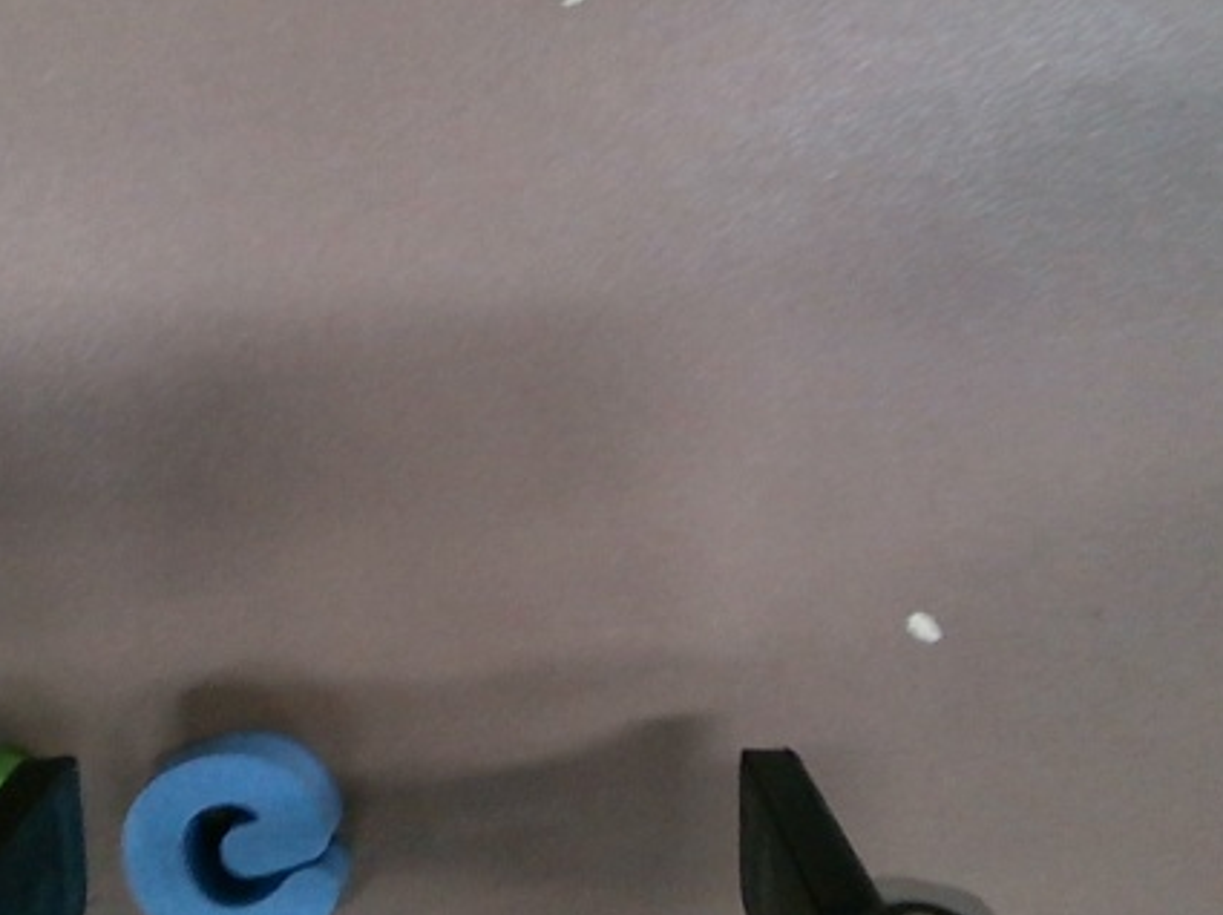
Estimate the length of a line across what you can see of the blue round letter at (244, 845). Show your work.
Physical size ≈ 3.1 cm
Endpoints: (121, 854), (336, 840)
Apparent size = √((336 - 121)² + (854 - 840)²) = 215 px
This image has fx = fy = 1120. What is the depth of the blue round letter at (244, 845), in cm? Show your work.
Depth = focal length · physical size / apparent size = 1120 · 3.1 / 215 = 16.1 cm
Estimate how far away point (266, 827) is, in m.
0.16
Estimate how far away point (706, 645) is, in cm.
16.1
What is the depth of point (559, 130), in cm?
15.6
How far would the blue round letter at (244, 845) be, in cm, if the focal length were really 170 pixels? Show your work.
Depth = focal length · physical size / apparent size = 170 · 3.1 / 215 = 2.5 cm
